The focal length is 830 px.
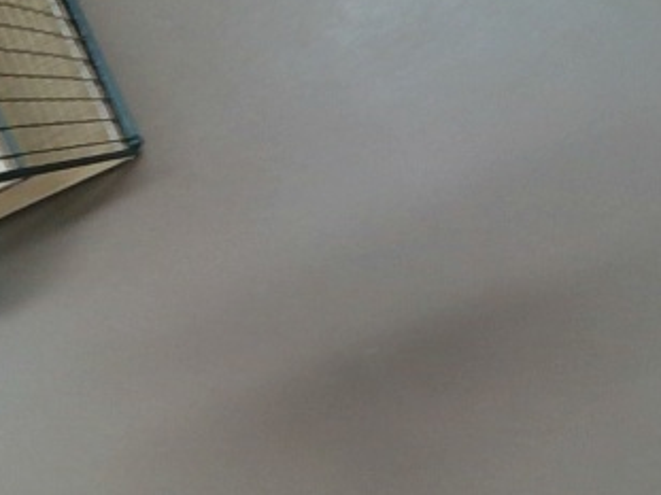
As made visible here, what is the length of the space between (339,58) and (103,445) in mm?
306

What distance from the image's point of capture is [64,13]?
0.494 m

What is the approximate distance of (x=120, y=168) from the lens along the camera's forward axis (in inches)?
20.69

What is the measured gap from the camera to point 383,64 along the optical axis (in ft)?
1.607

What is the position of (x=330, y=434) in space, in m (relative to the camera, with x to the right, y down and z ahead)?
(0.000, 0.124, 0.539)

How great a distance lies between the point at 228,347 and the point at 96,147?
0.507 feet

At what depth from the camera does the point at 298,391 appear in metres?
0.537

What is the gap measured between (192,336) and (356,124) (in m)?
0.175

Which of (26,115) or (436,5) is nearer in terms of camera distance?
(26,115)

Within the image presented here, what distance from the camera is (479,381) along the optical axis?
51.8cm

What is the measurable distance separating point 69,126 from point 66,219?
0.353 feet

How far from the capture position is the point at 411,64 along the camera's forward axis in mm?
487

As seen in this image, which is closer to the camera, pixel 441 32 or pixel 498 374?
pixel 441 32

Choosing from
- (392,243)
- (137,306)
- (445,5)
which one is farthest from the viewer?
(137,306)

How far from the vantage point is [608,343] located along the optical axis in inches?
19.75

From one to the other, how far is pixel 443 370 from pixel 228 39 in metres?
0.244

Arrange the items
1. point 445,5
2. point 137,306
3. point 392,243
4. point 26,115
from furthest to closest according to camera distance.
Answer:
point 137,306 → point 392,243 → point 445,5 → point 26,115

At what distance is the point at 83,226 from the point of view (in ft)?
1.759

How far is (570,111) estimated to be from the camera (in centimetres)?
47.9

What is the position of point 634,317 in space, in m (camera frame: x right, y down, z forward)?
(0.184, 0.043, 0.497)

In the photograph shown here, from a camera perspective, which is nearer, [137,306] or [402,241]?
[402,241]

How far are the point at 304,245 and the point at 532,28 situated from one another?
18.5 cm

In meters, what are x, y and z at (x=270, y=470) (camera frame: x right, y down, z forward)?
(-0.040, 0.151, 0.551)
